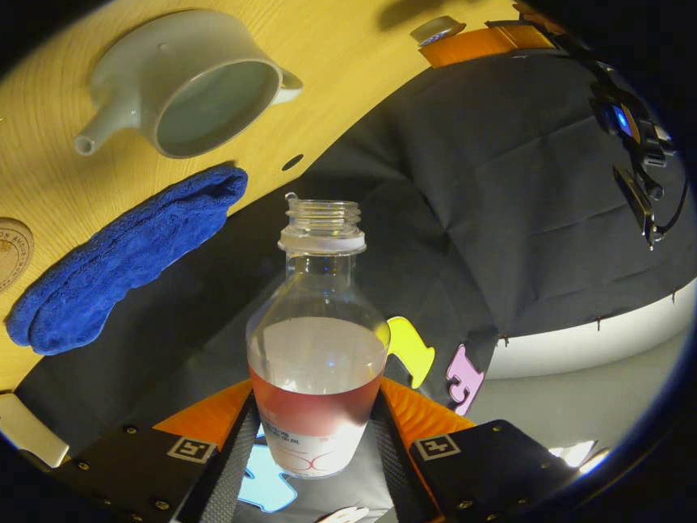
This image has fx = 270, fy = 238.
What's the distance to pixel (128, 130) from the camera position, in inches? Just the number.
3.9

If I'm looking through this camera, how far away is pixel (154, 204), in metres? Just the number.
0.199

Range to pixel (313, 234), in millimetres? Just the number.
85

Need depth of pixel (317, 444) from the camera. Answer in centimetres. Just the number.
8.4

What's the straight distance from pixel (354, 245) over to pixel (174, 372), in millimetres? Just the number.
453

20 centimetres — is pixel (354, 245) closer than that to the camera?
Yes

